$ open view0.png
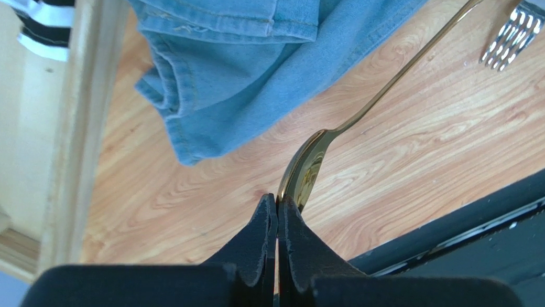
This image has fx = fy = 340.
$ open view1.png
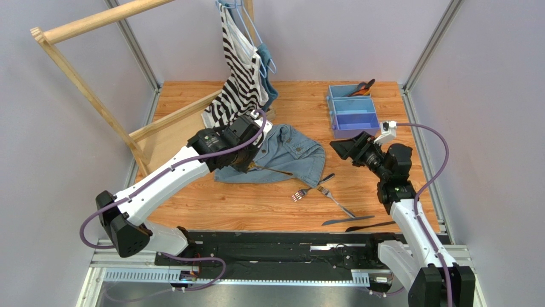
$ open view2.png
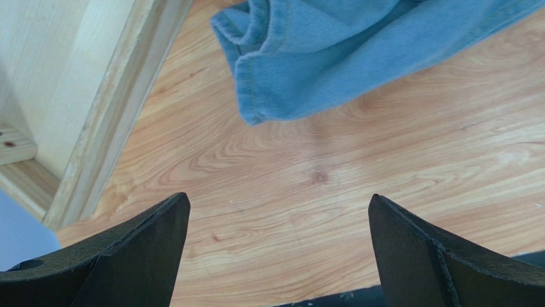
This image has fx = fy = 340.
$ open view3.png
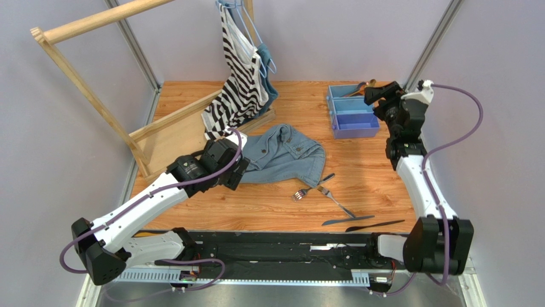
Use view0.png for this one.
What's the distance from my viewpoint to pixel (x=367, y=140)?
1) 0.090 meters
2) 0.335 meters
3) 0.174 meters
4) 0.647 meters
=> 2
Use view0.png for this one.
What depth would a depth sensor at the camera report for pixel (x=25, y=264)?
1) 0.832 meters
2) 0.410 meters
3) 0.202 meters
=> 2
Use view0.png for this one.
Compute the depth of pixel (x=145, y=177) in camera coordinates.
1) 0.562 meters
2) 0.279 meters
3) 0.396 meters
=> 3
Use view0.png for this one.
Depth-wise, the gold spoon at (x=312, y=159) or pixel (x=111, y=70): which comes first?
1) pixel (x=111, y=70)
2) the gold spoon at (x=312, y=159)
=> 2
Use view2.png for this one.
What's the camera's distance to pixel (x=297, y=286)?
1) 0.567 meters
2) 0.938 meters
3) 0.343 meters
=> 3
